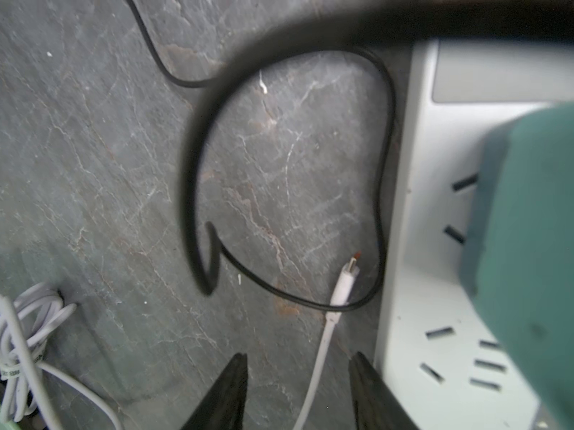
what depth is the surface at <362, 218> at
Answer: The surface at <362, 218> sits about 10 cm away.
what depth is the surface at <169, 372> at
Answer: The surface at <169, 372> sits about 17 cm away.
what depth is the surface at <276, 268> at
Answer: The surface at <276, 268> sits about 12 cm away.
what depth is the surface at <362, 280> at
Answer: The surface at <362, 280> sits about 11 cm away.
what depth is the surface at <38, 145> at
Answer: The surface at <38, 145> sits about 15 cm away.
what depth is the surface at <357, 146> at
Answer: The surface at <357, 146> sits about 9 cm away.
